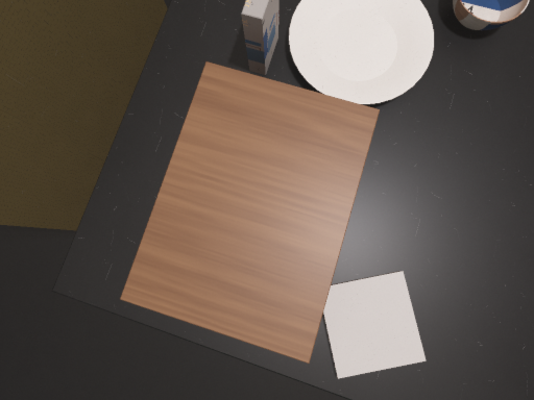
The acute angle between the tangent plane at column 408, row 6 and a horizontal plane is 25°.
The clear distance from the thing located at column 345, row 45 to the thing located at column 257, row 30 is 0.6 inches.
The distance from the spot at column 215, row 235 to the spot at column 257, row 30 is 8.7 inches.
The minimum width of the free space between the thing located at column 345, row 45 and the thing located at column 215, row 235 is 1.6 inches.
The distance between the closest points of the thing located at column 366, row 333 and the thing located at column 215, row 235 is 0.2 inches.
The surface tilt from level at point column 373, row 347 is 0°.
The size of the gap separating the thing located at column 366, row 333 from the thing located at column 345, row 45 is 8.1 inches.
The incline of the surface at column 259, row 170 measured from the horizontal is 0°.
